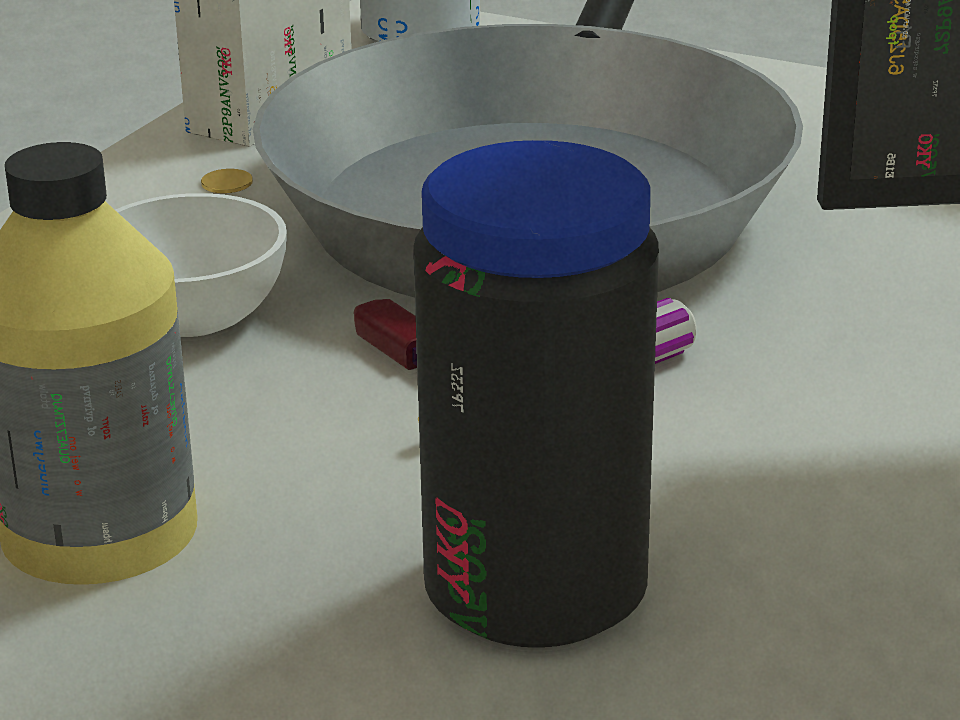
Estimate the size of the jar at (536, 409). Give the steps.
Actual size ≈ 15.6 cm
Edge pixels: (536, 140), (536, 647)
Size in the image = 647 - 140 = 507 px
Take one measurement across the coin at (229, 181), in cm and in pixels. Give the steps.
Actual size ≈ 2.4 cm
Edge pixels: (201, 181), (252, 181)
Size in the image = 252 - 201 = 51 px
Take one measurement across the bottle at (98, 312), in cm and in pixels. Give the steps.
Actual size ≈ 14.3 cm
Edge pixels: (98, 150), (98, 583)
Size in the image = 583 - 150 = 433 px
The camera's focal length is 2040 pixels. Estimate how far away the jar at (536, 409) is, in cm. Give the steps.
Distance = focal length · actual size / size in the image = 2040 · 15.6 / 507 = 62.8 cm
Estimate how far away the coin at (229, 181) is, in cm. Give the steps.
Distance = focal length · actual size / size in the image = 2040 · 2.4 / 51 = 96.0 cm
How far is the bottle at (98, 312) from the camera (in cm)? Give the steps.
Distance = focal length · actual size / size in the image = 2040 · 14.3 / 433 = 67.4 cm
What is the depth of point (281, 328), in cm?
82.3
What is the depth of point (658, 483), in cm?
71.9
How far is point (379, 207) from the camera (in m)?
0.91
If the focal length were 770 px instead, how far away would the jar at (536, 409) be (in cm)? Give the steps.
Distance = focal length · actual size / size in the image = 770 · 15.6 / 507 = 23.7 cm
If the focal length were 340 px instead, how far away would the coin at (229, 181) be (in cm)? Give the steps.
Distance = focal length · actual size / size in the image = 340 · 2.4 / 51 = 16.0 cm
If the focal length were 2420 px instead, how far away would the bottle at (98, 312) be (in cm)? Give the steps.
Distance = focal length · actual size / size in the image = 2420 · 14.3 / 433 = 79.9 cm
